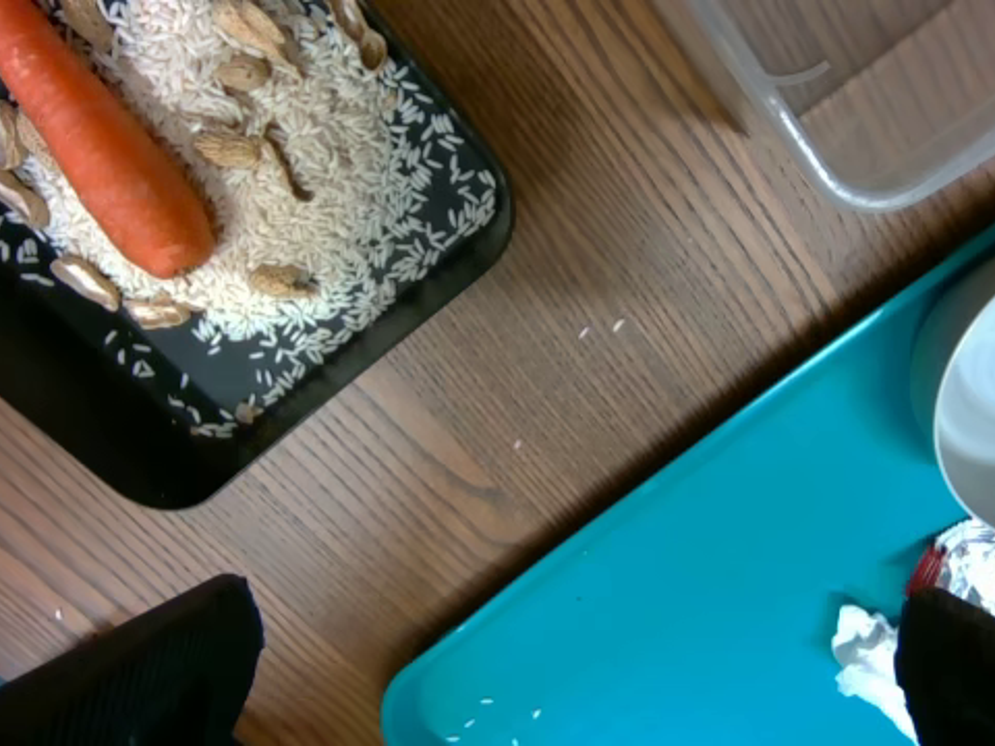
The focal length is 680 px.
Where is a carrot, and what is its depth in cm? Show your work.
Location: (129, 183)
Opposite edges: (53, 151), (117, 101)
Apparent span = sqrt((117 - 53)^2 + (151 - 101)^2) = 81 px
Actual span: about 2.5 cm
Distance = focal length * actual span / apparent span = 680 * 2.5 / 81 = 21.0 cm
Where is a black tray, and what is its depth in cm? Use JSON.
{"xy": [19, 330], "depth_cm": 24.5}
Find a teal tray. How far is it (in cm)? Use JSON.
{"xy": [654, 641], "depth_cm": 31.9}
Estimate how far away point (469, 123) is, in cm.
23.7
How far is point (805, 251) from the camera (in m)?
0.26
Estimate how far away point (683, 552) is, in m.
0.30
